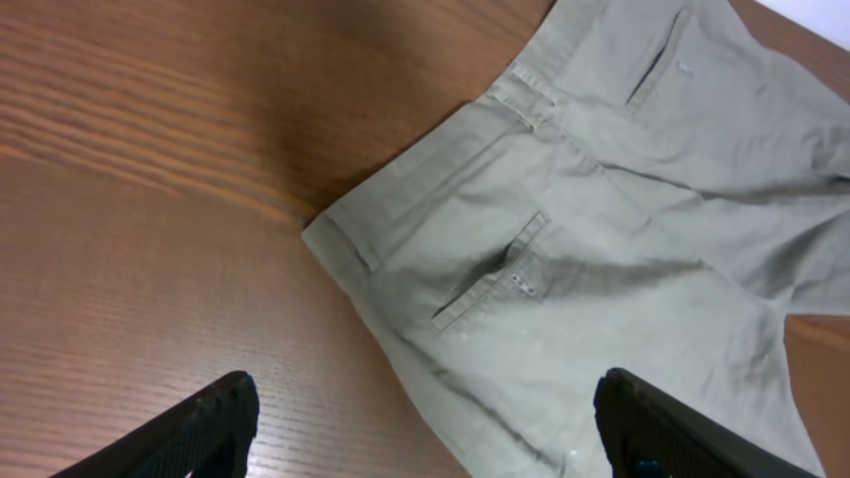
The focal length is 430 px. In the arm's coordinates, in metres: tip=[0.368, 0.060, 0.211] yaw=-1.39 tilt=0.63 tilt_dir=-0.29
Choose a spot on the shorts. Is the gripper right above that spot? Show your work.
Shorts: pixel (603, 227)
Going straight down, the gripper lands at: (325, 315)
Offset right in the picture ≈ 0.237 m
Offset up in the picture ≈ 0.075 m
Picture right, in the arm's axes = (cos(yaw), sin(yaw)) = (cos(-1.39), sin(-1.39)) = (0.180, -0.984)
Picture up, in the arm's axes = (-sin(yaw), cos(yaw)) = (0.984, 0.180)
Move = offset right * picture right + offset up * picture up = 0.237 * (0.180, -0.984) + 0.075 * (0.984, 0.180) = (0.116, -0.220) m
Target = tip + move = (0.368, 0.060) + (0.116, -0.220) = (0.484, -0.160) m
Distance to move = sqrt(0.116^2 + (-0.220)^2) = 0.249 m
Lined up (within 0.02 m)? 0.249 >= 0.02, so no
